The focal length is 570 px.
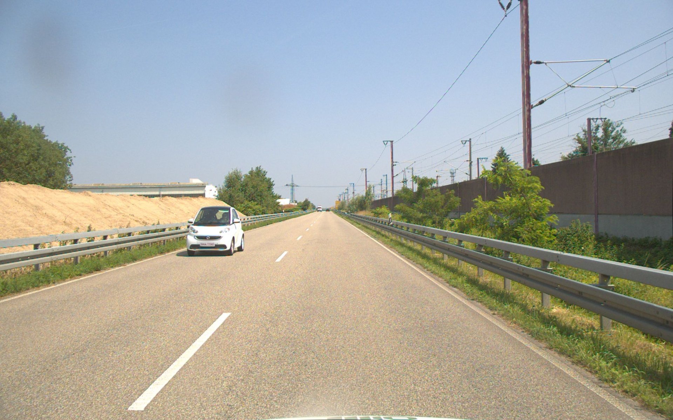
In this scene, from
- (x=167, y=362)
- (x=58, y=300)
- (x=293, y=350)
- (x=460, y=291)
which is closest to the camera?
(x=167, y=362)

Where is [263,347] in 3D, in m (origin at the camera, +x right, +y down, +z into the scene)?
(-0.85, 1.47, 6.18)

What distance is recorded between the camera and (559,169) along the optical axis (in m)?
25.1

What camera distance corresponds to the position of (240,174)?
75.4 m

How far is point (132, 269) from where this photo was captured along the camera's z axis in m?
14.3

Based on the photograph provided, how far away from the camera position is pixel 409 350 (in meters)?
6.27

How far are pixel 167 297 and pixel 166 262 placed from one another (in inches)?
264

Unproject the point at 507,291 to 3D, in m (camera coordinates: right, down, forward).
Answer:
(2.93, 1.44, 10.05)

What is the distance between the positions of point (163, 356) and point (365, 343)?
2205 mm

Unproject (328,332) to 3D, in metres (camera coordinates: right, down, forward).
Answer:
(-0.17, 1.50, 7.08)

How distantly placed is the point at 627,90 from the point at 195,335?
93.3 ft

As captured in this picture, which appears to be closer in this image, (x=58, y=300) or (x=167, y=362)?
(x=167, y=362)

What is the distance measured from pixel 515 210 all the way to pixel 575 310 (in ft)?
32.7

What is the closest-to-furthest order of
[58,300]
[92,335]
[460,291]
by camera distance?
[92,335] < [58,300] < [460,291]

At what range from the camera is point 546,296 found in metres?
9.17

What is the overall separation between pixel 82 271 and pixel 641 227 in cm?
1673

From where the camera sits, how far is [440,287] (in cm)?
1126

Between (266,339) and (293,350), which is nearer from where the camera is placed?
(293,350)

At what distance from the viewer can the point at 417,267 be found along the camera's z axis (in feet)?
49.0

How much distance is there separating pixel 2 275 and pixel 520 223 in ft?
47.9

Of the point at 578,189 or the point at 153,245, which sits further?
the point at 578,189

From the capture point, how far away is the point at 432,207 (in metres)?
33.0

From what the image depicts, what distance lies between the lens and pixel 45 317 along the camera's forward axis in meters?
7.93
